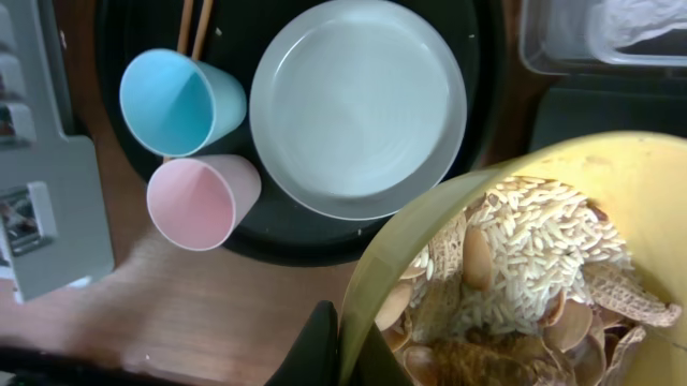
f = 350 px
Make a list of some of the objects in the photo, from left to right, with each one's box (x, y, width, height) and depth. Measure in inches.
- black round tray: [96, 0, 410, 266]; 14.3 in
- blue cup: [119, 49, 128, 109]; 11.9 in
- pink cup: [147, 155, 114, 96]; 12.1 in
- wooden chopstick: [163, 0, 51, 163]; 12.5 in
- white plate: [250, 0, 217, 220]; 12.4 in
- pistachio shell: [463, 227, 29, 65]; 5.2 in
- clear plastic container: [520, 0, 167, 77]; 10.7 in
- pistachio shell: [538, 291, 28, 36]; 5.3 in
- pistachio shell: [544, 300, 49, 52]; 5.3 in
- pistachio shell: [566, 335, 40, 51]; 5.3 in
- pistachio shell: [582, 262, 100, 65]; 5.4 in
- pistachio shell: [599, 307, 25, 21]; 5.5 in
- pistachio shell: [604, 333, 15, 32]; 5.5 in

